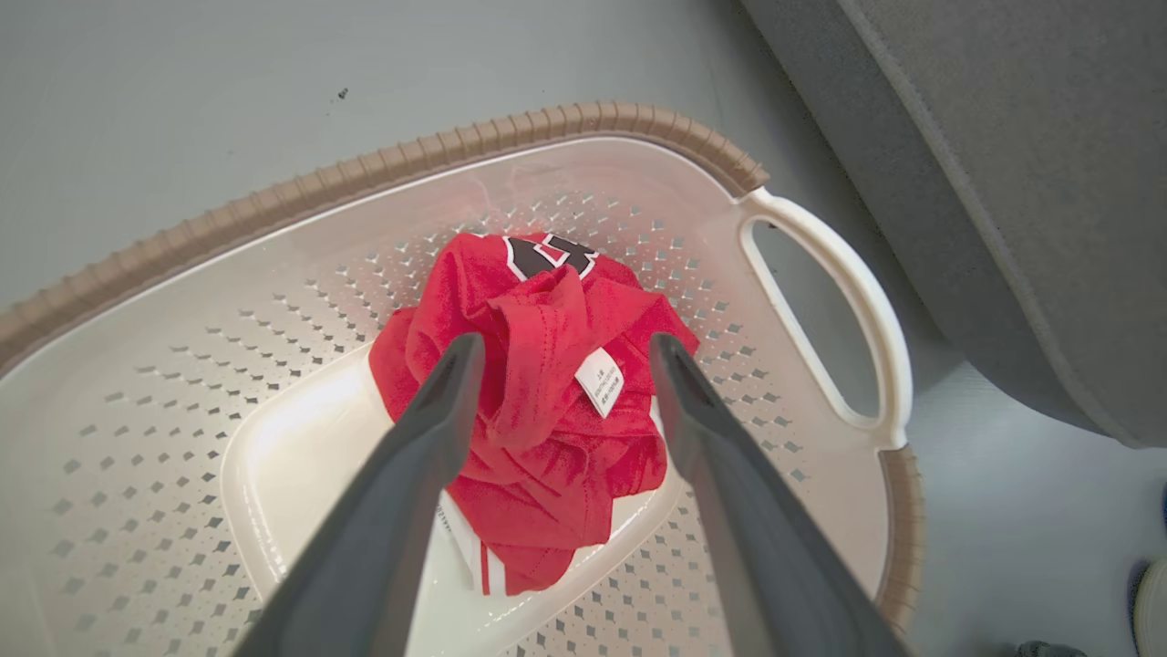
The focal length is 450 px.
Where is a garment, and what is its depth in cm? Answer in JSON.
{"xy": [536, 288], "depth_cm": 18.6}
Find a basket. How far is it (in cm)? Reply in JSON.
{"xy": [184, 368], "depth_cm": 16.7}
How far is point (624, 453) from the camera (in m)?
0.209
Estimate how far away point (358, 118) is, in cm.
29.5
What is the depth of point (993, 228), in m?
0.254
